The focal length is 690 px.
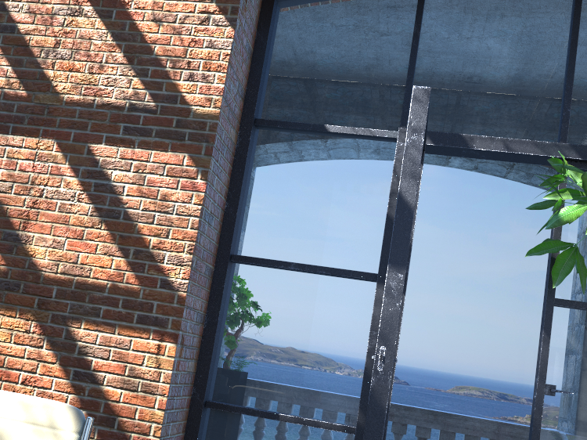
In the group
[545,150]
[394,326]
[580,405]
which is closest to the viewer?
[394,326]

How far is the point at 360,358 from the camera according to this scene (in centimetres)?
375

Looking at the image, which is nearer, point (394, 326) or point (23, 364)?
point (394, 326)

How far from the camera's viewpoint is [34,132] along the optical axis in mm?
3838

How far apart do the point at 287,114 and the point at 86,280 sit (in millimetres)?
1509

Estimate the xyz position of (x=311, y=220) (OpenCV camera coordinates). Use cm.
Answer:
(10, 0, 397)

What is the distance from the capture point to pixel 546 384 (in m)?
3.54

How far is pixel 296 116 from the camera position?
13.6 feet

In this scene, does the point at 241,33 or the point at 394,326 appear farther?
the point at 241,33

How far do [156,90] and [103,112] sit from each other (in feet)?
1.04

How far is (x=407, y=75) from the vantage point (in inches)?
159

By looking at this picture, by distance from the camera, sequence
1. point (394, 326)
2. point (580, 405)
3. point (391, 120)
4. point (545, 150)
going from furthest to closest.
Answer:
point (391, 120), point (545, 150), point (580, 405), point (394, 326)

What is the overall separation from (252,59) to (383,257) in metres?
1.43

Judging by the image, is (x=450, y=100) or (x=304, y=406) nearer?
(x=304, y=406)

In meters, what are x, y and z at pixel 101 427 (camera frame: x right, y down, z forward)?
(-0.96, 1.04, 3.39)

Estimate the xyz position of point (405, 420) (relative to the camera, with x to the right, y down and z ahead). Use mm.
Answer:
(1117, 1986, 6805)

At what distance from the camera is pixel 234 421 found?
149 inches

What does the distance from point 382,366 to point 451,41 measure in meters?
2.09

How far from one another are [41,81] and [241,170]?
1.22 m

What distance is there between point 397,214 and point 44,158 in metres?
1.99

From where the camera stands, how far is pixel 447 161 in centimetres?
765

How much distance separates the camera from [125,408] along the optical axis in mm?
3399

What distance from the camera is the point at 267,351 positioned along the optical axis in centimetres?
383
